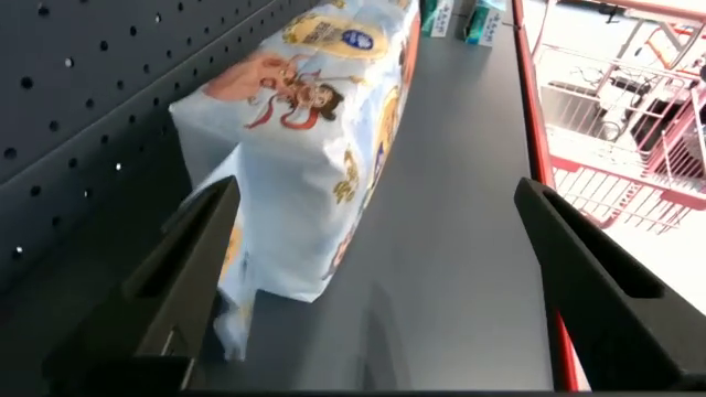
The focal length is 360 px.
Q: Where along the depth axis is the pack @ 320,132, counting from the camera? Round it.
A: 6 inches
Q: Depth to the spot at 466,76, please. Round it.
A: 17 inches
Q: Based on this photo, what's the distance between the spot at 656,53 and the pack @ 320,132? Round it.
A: 91 inches
